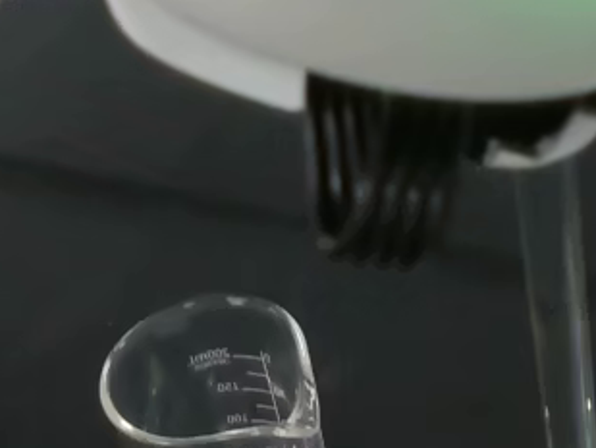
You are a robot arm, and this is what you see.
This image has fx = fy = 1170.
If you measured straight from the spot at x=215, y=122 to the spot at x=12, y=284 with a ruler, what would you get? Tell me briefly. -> roughly 15.4 cm
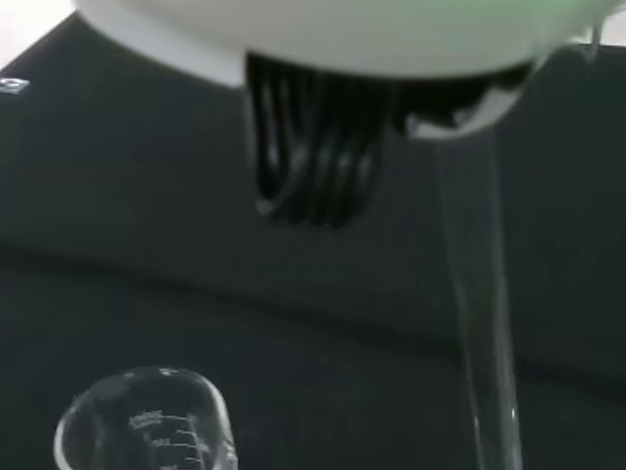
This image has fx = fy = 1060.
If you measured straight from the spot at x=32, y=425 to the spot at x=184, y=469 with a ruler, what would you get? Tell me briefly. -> roughly 12.4 cm
